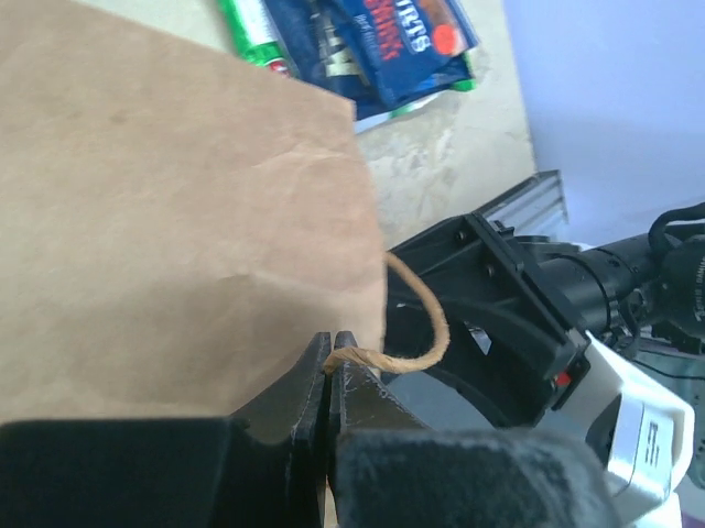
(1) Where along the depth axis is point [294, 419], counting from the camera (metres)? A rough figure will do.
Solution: It's roughly 0.07 m from the lens.
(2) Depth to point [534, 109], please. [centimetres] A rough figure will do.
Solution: It's about 72 cm away.
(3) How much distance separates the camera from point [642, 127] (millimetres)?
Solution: 619 mm, roughly.
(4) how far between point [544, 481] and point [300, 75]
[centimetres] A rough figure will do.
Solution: Around 43 cm.
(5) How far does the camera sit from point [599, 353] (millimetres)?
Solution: Roughly 199 mm.
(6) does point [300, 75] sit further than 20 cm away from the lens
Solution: yep
